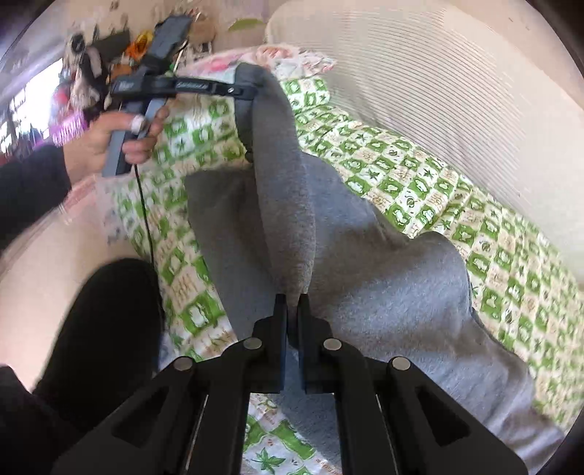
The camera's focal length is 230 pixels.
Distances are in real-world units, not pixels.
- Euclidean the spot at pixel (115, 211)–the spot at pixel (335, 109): 538mm.
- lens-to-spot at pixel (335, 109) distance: 464mm.
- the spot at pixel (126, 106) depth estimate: 173mm.
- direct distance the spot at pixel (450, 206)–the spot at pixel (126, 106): 479mm.
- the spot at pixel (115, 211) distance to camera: 344mm.
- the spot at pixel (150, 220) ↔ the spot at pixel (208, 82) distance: 206mm.
